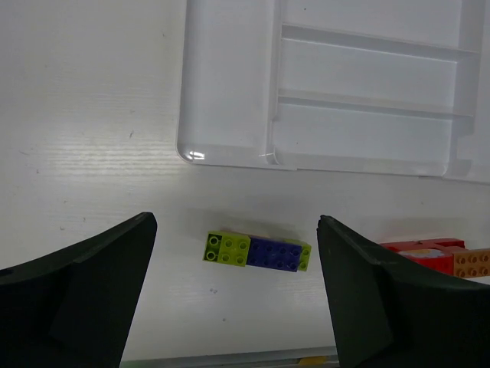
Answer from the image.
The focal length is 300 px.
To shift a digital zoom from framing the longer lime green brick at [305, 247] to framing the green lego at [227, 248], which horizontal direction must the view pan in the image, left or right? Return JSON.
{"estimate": "left"}
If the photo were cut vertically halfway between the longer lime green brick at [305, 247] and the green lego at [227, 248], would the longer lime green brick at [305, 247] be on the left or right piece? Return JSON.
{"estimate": "right"}
